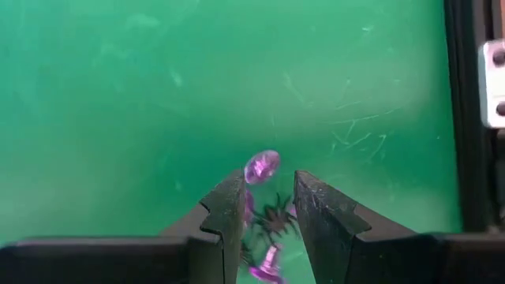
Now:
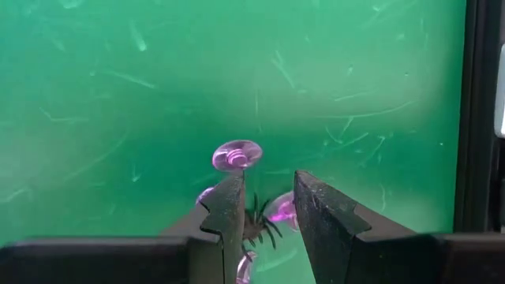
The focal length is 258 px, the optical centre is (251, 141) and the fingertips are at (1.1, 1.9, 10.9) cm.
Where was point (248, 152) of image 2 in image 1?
[270, 158]
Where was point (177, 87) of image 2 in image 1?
[208, 111]
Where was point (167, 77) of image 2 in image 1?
[199, 104]
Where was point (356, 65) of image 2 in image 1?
[353, 78]
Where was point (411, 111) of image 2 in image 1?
[407, 111]
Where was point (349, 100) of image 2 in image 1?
[350, 107]
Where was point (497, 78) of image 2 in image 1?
[478, 75]
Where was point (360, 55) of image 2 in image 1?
[356, 68]
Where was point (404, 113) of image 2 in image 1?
[401, 113]
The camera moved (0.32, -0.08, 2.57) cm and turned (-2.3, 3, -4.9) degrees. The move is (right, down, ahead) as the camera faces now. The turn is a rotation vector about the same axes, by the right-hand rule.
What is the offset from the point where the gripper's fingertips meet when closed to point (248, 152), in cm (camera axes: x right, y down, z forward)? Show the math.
Same point in image 1: (270, 158)
Lens distortion: small
Corrected for the turn = (270, 158) rotated by (2.3, -3, 4.9) degrees = (255, 149)
Disparity in x = 255 - 248 = 7 px, too small to triangulate
Estimated depth ~ 12.9 cm
Right of the camera = (x - centre x) * depth / focal length = (248 - 251) * 12.9 / 258 = -0.2 cm
Down from the camera = (y - centre y) * depth / focal length = (152 - 141) * 12.9 / 258 = 0.6 cm
Offset = (right, down, depth) - fingertips = (-0.2, 0.6, 12.9) - (1.1, 1.9, 10.9) = (-1.3, -1.3, 2.0) cm
Between the fingers? no
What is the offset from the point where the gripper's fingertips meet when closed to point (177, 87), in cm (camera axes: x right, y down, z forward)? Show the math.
Same point in image 1: (208, 111)
Lens distortion: small
Corrected for the turn = (208, 111) rotated by (2.3, -3, 4.9) degrees = (197, 96)
Disparity in x = 197 - 177 = 20 px
Pixels from centre = 197 - 251 = -54 px
Depth = (focal length * move right - pixels from centre * move ahead) / disparity = (258 * 0.32 - (-54) * 2.57) / 20 = (82.56 - (-138.78)) / 20 = 221.34 / 20 = 11.1 cm
Right of the camera = (x - centre x) * depth / focal length = (177 - 251) * 11.1 / 258 = -3.2 cm
Down from the camera = (y - centre y) * depth / focal length = (87 - 141) * 11.1 / 258 = -2.3 cm
Offset = (right, down, depth) - fingertips = (-3.2, -2.3, 11.1) - (1.1, 1.9, 10.9) = (-4.3, -4.2, 0.2) cm
Between the fingers? no
